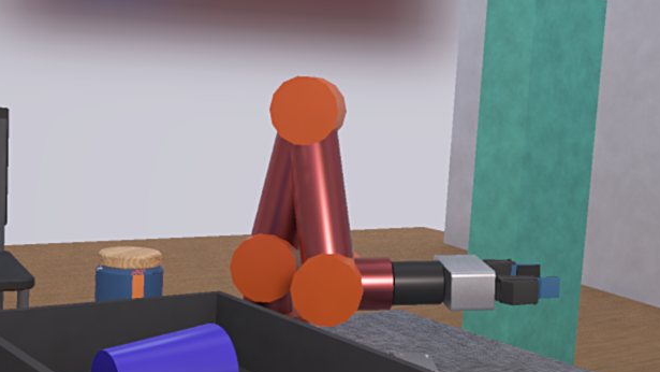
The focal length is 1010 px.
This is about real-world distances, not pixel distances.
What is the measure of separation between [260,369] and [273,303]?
0.16 m

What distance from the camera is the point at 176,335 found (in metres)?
0.92

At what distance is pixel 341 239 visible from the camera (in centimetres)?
118.1

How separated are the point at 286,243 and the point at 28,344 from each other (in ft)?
1.08

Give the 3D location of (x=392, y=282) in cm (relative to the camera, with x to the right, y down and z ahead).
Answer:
(7.3, 11.2, 117.1)

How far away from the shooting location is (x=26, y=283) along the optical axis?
2.43 metres

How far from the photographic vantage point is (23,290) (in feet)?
7.97

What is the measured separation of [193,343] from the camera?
908mm

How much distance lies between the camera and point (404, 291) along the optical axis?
1.18 meters

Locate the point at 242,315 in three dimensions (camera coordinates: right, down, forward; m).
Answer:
(-0.097, 0.143, 1.114)

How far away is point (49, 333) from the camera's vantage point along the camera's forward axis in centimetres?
104.1

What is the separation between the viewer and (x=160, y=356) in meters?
0.89

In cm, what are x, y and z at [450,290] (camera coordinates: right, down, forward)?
(13.9, 12.1, 116.1)

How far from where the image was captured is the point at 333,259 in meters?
1.15
